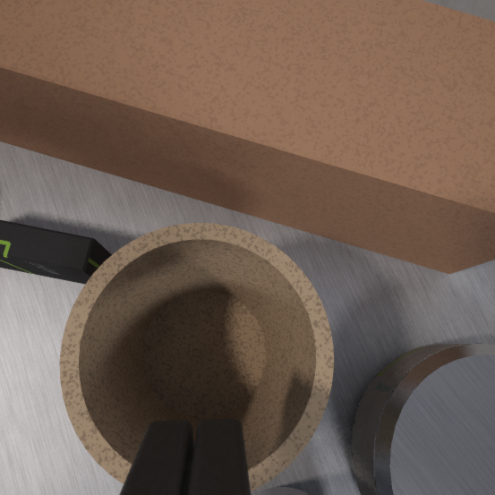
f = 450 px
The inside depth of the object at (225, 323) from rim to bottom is 6.6 centimeters.
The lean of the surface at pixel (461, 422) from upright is 90 deg.
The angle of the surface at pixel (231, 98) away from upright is 90 deg.
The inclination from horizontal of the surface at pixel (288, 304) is 85 deg.
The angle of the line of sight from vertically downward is 13 deg.
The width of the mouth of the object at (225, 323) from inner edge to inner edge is 6.4 centimeters.
